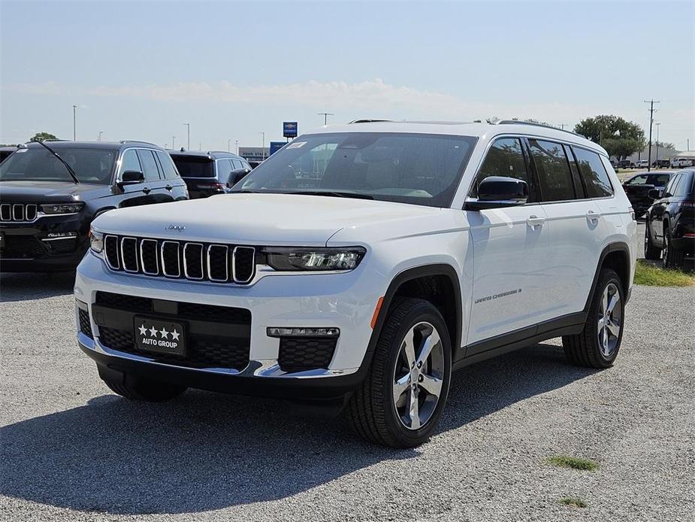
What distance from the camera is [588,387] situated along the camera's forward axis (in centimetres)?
688

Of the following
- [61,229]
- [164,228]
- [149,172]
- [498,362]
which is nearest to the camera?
[164,228]

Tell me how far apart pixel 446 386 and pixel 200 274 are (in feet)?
5.28

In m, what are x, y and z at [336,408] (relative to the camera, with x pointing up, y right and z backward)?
(-0.76, -0.06, -4.72)

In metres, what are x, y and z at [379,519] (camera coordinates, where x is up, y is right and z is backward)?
(-1.15, 0.14, -4.08)

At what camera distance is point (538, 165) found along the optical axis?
6.68 metres

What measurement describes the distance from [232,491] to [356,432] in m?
0.93

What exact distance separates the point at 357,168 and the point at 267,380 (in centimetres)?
197

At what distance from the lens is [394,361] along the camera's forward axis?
4.86 metres

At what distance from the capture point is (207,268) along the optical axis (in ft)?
15.4

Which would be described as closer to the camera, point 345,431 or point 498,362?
point 345,431

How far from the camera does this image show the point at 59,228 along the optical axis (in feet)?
35.0

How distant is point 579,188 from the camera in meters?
7.23

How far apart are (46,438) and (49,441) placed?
5 cm

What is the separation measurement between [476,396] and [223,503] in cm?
264

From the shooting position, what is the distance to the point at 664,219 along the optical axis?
50.3ft

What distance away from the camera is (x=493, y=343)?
5965 millimetres

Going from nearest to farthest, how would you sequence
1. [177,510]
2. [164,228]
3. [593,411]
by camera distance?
1. [177,510]
2. [164,228]
3. [593,411]

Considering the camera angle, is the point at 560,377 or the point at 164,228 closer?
the point at 164,228

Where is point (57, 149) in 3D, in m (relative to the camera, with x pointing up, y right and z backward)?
(1.48, -3.86, -12.20)

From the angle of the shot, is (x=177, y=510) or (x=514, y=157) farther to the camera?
(x=514, y=157)

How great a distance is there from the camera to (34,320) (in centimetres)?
895

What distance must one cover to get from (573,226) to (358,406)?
8.99 feet
